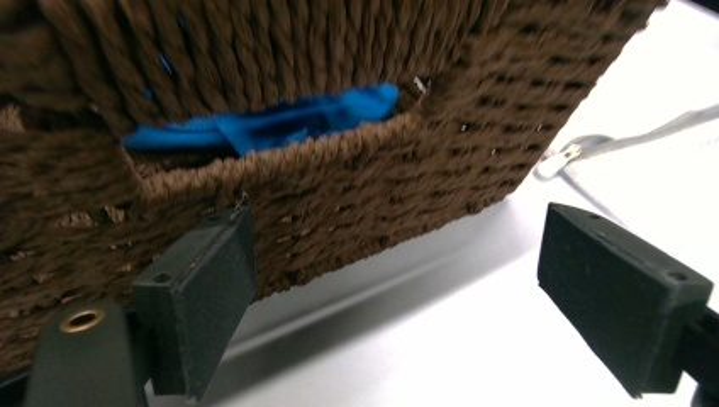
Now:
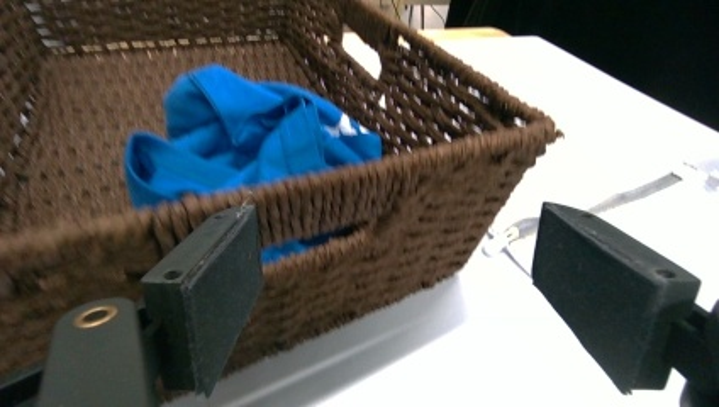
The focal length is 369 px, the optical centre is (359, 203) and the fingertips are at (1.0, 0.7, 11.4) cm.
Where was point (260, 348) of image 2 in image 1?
[266, 278]
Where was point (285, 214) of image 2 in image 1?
[301, 28]
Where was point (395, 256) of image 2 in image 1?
[444, 159]
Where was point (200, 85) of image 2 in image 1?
out of view
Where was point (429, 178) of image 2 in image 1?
[518, 11]
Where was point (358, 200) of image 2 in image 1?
[417, 26]
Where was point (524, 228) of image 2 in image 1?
[588, 145]
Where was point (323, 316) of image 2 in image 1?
[346, 239]
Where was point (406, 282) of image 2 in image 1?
[450, 201]
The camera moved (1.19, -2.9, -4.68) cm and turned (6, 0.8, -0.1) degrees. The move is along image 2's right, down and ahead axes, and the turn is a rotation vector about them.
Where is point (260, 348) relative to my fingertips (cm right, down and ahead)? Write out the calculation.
In image 1: (266, 278)
Lens distortion: small
Without the rotation = (266, 278) rotated by (-6, -0.8, 0.1) degrees = (258, 319)
Shift in y = 319 - 348 = -29 px
Pixels from centre = 319 - 203 = 116 px
Depth = (focal length · move down - pixels from centre · move ahead) / shift = (369 · (-2.9) - 116 · (-4.68)) / (-29) = (-1070.1 - (-542.88)) / (-29) = -527.22 / (-29) = 18.2 cm
Right of the camera = (x - centre x) · depth / focal length = (260 - 359) · 18.2 / 369 = -4.9 cm
Down from the camera = (y - centre y) · depth / focal length = (348 - 203) · 18.2 / 369 = 7.2 cm
Offset = (right, down, depth) - fingertips = (-4.9, 7.2, 18.2) - (1.0, 0.7, 11.4) = (-5.9, 6.5, 6.8) cm
Between the fingers? no
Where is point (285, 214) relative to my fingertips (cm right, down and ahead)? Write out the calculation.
In image 1: (301, 28)
Lens distortion: small
Without the rotation = (301, 28) rotated by (-6, -0.8, 0.1) degrees = (299, 73)
Shift in y = 73 - 214 = -141 px
Pixels from centre = 73 - 203 = -130 px
Depth = (focal length · move down - pixels from centre · move ahead) / shift = (369 · (-2.9) - (-130) · (-4.68)) / (-141) = (-1070.1 - 608.4) / (-141) = -1678.5 / (-141) = 11.9 cm
Right of the camera = (x - centre x) · depth / focal length = (285 - 359) · 11.9 / 369 = -2.4 cm
Down from the camera = (y - centre y) · depth / focal length = (214 - 203) · 11.9 / 369 = 0.4 cm
Offset = (right, down, depth) - fingertips = (-2.4, 0.4, 11.9) - (1.0, 0.7, 11.4) = (-3.4, -0.3, 0.5) cm
Between the fingers? maybe
